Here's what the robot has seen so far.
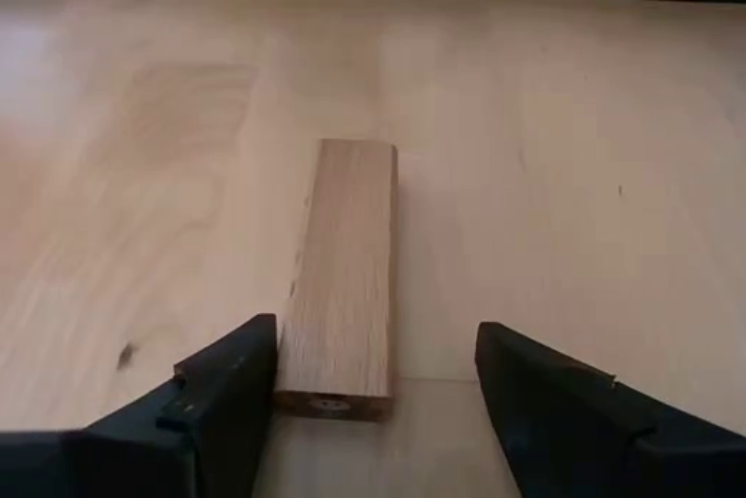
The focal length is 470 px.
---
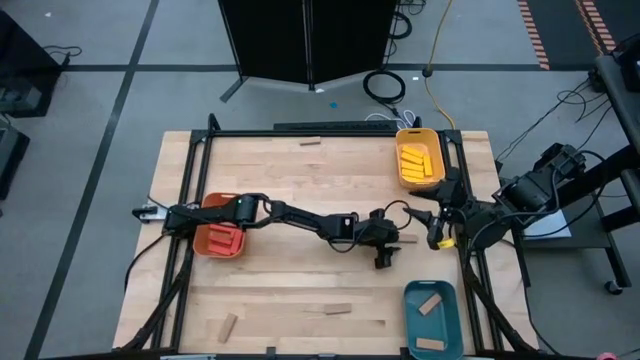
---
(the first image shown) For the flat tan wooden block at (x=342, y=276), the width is 2.1 centimetres.
